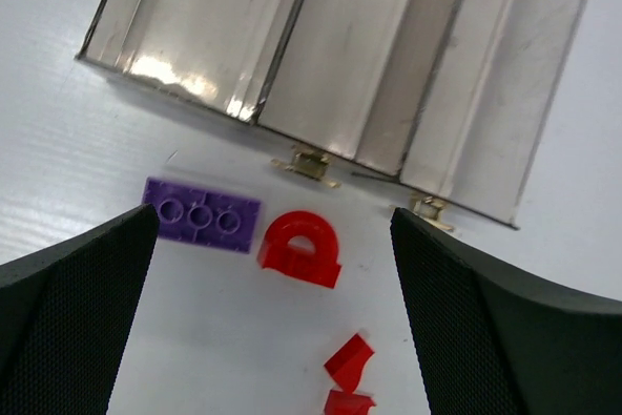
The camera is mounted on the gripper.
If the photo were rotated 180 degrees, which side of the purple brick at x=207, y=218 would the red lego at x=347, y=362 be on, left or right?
Left
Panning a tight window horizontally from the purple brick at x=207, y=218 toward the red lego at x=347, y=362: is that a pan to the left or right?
Right
